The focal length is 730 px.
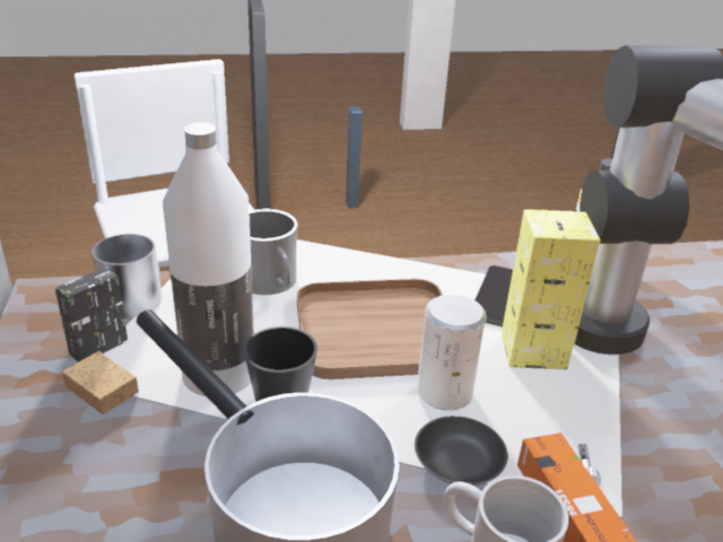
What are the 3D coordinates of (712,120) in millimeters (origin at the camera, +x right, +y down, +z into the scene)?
(367, -158, 770)

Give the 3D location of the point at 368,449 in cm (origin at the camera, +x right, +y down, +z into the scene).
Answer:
(0.7, 17.5, 71.2)

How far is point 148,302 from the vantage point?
0.966m

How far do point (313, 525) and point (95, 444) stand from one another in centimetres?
25.7

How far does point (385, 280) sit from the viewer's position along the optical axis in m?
1.034

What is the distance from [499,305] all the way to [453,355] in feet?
0.793

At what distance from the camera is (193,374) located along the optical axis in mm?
720

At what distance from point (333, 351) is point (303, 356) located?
0.322ft

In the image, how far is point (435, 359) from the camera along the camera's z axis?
0.804 m

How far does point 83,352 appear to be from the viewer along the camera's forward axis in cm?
87.3

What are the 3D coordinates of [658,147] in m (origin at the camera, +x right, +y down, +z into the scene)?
(0.329, -0.137, 0.815)

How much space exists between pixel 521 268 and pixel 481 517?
339mm

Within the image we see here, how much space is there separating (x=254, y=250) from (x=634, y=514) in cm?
55.6

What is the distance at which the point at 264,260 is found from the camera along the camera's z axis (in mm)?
991

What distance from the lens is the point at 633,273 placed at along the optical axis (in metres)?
0.902

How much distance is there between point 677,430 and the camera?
83.1 cm

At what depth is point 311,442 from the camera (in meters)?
0.744
